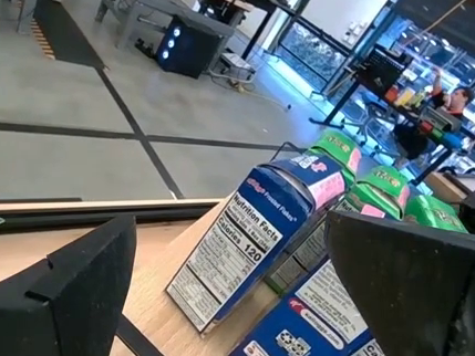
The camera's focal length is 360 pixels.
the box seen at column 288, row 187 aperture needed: 4.1cm
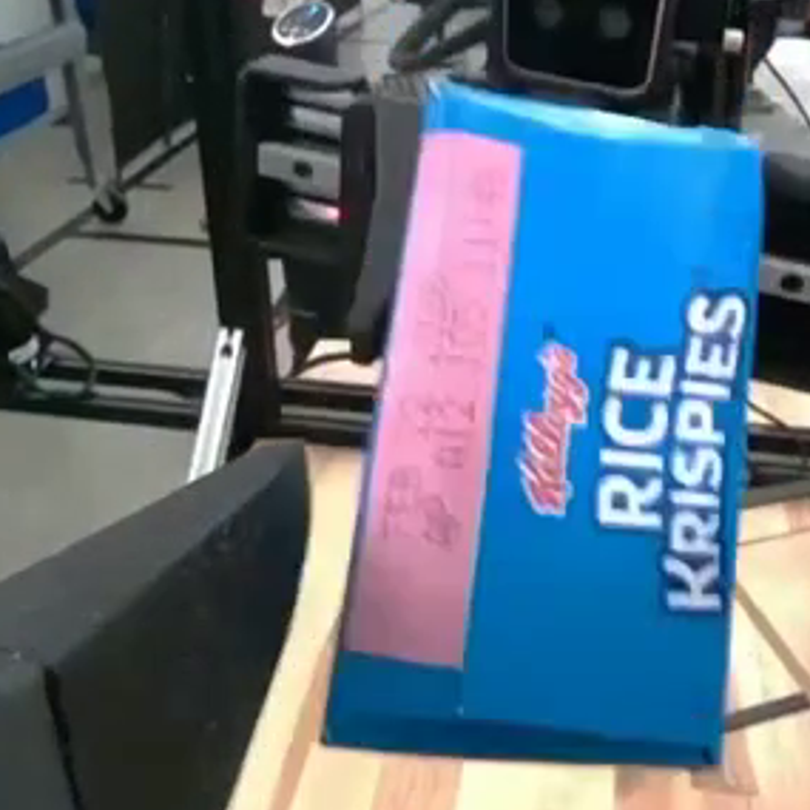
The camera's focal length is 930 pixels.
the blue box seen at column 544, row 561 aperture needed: 4.1cm
